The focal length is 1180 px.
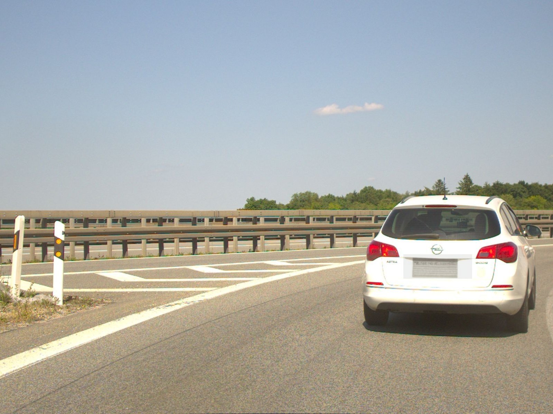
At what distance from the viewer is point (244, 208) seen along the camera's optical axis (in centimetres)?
3232

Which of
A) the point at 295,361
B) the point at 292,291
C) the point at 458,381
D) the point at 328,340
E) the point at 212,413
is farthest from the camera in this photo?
the point at 292,291

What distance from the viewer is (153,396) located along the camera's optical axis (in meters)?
8.79

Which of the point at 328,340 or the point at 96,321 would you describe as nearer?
the point at 328,340

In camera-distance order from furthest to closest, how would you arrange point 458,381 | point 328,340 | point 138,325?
point 138,325, point 328,340, point 458,381

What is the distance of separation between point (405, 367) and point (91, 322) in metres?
4.19

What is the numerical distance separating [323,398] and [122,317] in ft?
17.2

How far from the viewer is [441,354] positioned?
36.9 feet

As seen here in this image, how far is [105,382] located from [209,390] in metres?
0.85

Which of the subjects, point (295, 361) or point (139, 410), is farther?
point (295, 361)

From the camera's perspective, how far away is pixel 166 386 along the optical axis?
30.0 feet

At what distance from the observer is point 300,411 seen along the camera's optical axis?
8.28 metres

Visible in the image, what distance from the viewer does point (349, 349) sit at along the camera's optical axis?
37.5 ft

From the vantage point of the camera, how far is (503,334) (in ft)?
41.9

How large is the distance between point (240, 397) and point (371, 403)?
962mm

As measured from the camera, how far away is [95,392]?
8.69 metres

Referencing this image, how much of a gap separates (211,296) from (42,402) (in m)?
8.28

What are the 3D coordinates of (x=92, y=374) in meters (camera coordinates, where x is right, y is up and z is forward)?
(-1.47, -1.33, 9.46)

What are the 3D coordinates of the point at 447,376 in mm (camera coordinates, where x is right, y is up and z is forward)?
(1436, -1420, 9965)

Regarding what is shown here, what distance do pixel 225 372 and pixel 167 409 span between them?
5.90 ft

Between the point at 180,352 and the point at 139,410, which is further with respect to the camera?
the point at 180,352

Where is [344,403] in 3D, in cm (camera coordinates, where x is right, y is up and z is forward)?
(50, -142, 864)

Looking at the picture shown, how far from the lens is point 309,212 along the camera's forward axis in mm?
34965
